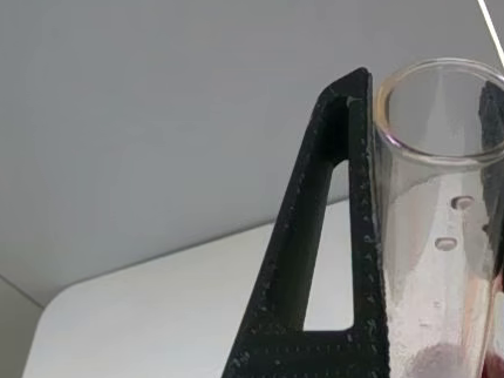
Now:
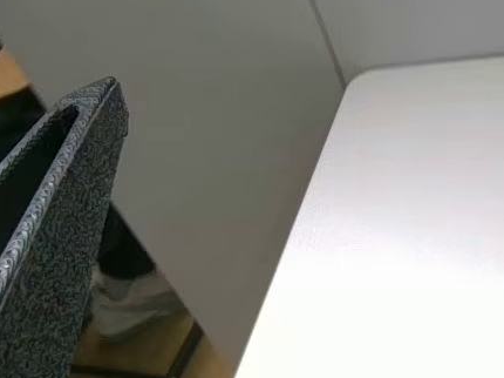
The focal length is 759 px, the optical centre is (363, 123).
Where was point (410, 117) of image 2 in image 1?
[114, 371]
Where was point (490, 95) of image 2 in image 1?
[211, 314]
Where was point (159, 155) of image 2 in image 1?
out of view
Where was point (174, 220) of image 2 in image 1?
out of view
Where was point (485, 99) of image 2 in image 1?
[205, 322]
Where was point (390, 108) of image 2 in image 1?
[90, 358]
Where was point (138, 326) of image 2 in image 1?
out of view
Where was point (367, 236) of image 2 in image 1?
out of view
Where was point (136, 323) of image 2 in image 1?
out of view
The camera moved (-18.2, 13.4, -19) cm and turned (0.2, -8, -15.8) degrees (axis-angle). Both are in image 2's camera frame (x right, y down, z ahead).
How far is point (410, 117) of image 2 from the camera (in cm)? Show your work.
Match in image 1: (114, 371)
Lens distortion: small
Corrected for the turn = (114, 371) rotated by (-0.2, 8, 15.8) degrees = (170, 304)
Parallax in x = 170 - 410 = -240 px
Pixels from centre = 170 - 363 = -193 px
Depth = (focal length * move right - pixels from centre * move ahead) / parallax = (759 * (-18.2) - (-193) * (-19)) / (-240) = (-13813.8 - 3667) / (-240) = -17480.8 / (-240) = 72.8 cm
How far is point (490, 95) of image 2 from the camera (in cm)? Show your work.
Match in image 1: (211, 314)
Lens distortion: small
Corrected for the turn = (211, 314) rotated by (-0.2, 8, 15.8) degrees = (272, 279)
Parallax in x = 272 - 490 = -218 px
Pixels from centre = 272 - 363 = -91 px
Depth = (focal length * move right - pixels from centre * move ahead) / parallax = (759 * (-18.2) - (-91) * (-19)) / (-218) = (-13813.8 - 1729) / (-218) = -15542.8 / (-218) = 71.3 cm
